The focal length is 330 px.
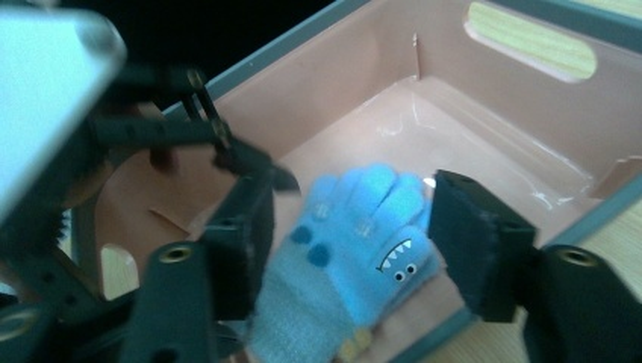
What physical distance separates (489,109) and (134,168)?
0.247 metres

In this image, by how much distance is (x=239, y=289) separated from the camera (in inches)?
3.00

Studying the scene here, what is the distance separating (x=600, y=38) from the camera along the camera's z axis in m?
0.147

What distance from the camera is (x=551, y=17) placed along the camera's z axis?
0.160 m

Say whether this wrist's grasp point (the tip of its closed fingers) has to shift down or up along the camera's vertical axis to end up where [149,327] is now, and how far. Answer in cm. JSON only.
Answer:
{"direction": "down", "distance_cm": 1.7}

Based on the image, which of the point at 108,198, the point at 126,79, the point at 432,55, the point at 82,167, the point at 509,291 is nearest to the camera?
the point at 509,291

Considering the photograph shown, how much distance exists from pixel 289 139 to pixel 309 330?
0.494ft

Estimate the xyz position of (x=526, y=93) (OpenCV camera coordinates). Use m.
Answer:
(0.124, -0.053, 0.197)

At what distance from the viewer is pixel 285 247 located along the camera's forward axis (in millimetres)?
196

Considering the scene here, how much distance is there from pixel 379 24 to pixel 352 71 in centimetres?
3.8

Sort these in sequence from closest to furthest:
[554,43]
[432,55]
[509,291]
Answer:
1. [509,291]
2. [554,43]
3. [432,55]

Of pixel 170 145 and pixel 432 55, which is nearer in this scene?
pixel 170 145

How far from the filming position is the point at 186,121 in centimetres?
13.7

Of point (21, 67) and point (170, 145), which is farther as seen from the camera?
point (170, 145)

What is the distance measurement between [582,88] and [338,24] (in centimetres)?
14.9

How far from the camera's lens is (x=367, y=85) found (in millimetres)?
269

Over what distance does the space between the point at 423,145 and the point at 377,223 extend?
7.9cm

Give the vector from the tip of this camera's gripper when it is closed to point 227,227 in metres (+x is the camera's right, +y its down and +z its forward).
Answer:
(-0.029, 0.004, -0.041)

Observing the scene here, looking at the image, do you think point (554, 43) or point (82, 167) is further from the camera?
point (554, 43)

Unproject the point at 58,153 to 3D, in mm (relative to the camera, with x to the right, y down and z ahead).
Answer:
(-72, -8, 90)

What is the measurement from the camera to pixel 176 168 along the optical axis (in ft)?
0.763

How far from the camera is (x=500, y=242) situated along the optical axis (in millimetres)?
71

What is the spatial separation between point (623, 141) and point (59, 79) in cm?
24.4

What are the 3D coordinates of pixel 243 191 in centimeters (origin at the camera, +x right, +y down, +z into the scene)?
(-2.1, 0.3, 8.9)

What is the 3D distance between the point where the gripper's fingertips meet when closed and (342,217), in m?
0.088

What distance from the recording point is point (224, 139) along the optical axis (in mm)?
143

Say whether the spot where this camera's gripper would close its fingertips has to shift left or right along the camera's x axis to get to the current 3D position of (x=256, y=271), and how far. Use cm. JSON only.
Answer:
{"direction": "left", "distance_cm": 2.4}
